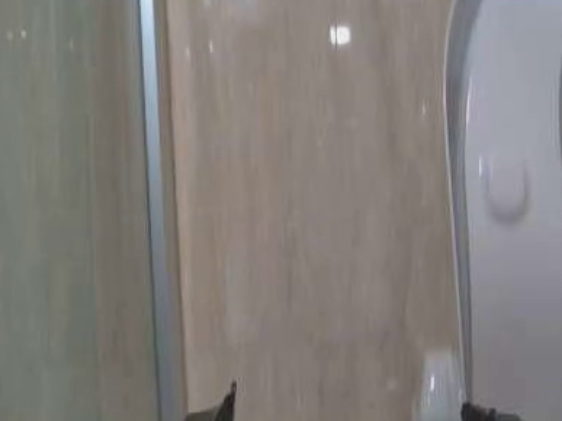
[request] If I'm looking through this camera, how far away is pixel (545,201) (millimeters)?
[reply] Looks like 364 millimeters.
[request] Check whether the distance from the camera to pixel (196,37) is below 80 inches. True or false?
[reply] true
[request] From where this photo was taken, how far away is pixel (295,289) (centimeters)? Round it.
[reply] The camera is 73 centimeters from pixel (295,289).
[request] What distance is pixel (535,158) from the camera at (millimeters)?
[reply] 377 millimeters.
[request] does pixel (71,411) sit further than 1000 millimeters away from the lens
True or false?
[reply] false
